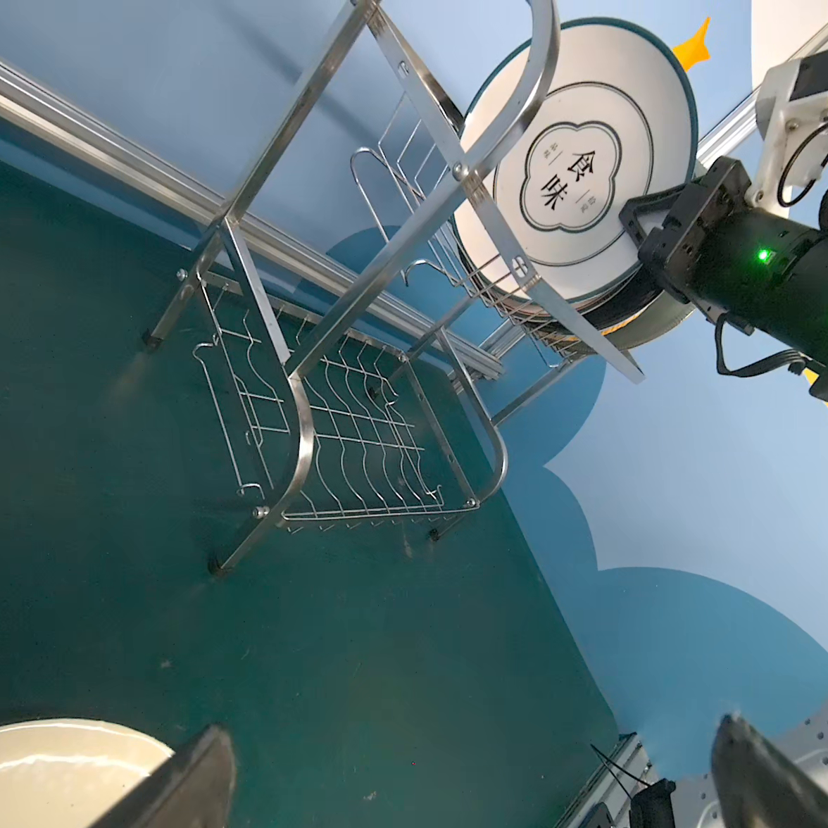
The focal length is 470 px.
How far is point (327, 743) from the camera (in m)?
0.38
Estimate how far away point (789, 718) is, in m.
0.68
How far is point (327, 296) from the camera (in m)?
0.66
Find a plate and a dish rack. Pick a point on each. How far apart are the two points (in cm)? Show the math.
Plate: at (607, 142), depth ≈ 38.2 cm
Dish rack: at (307, 356), depth ≈ 32.4 cm
Gap across the image ≈ 28.2 cm
Depth gap = 38.2 - 32.4 = 5.8 cm
Total distance = √(gap across the image² + depth gap²) = √(28.2² + 5.8²) = 28.8 cm
